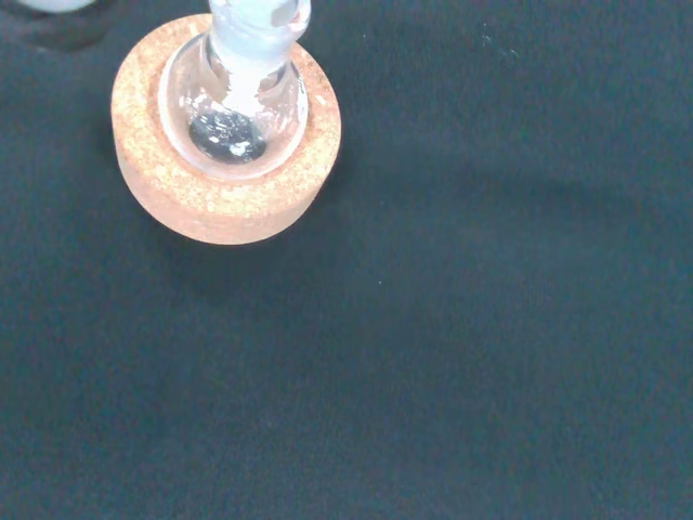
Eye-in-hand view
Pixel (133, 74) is 30mm above the work surface.
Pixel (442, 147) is 0mm above the work surface.
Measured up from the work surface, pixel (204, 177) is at 29mm.
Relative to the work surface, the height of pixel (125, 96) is 30mm.
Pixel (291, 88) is 44mm above the work surface.
